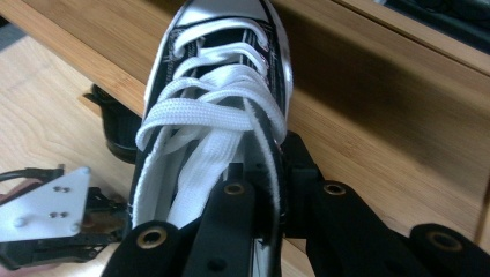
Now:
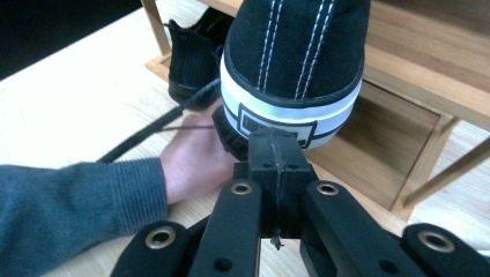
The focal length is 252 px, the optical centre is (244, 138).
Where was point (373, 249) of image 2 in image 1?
on the gripper
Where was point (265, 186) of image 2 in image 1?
on the gripper
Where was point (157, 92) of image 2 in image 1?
[95, 138]
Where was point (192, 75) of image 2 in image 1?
[130, 137]
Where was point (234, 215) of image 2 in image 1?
on the gripper
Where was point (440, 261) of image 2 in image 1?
on the gripper
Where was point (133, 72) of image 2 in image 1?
[64, 108]
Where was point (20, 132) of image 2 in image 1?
out of view
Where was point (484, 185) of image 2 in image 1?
hidden
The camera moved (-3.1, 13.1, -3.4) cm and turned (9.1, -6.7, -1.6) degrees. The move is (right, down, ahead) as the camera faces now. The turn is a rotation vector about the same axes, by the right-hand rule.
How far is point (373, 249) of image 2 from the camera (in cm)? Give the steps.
Match in image 1: it moves with the camera, so can't triangulate
Estimated depth ~ 5.1 cm
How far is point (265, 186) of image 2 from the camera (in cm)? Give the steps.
Match in image 1: it moves with the camera, so can't triangulate
Estimated depth ~ 8.2 cm
